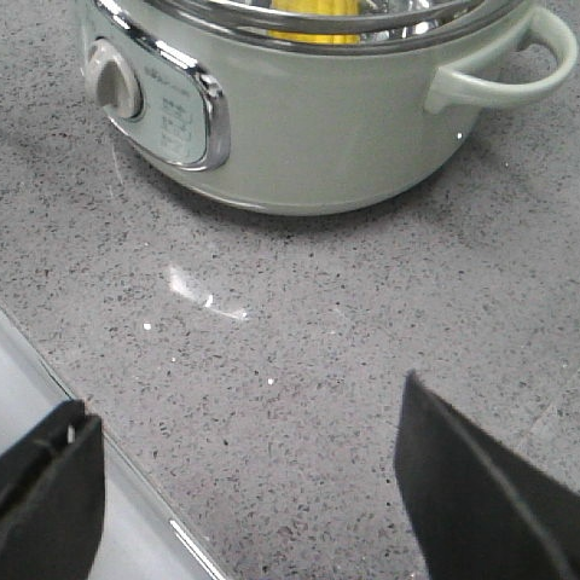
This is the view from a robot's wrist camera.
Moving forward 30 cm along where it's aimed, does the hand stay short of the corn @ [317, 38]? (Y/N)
N.

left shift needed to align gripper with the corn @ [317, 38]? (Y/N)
N.

